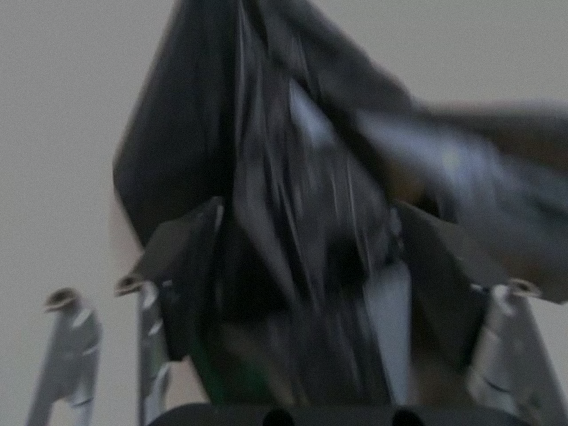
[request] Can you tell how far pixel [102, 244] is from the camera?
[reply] 29.0 cm
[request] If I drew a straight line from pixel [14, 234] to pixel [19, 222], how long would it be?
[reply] 0.9 cm
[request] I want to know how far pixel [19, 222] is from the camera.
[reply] 25.3 cm
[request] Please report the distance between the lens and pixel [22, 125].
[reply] 23.9 cm
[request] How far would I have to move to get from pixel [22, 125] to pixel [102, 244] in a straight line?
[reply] 10.1 cm
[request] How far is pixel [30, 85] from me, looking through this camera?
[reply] 23.6 cm
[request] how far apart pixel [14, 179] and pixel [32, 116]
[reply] 4.4 cm
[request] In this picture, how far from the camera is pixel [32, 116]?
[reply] 24.1 cm
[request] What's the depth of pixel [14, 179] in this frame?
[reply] 24.5 cm
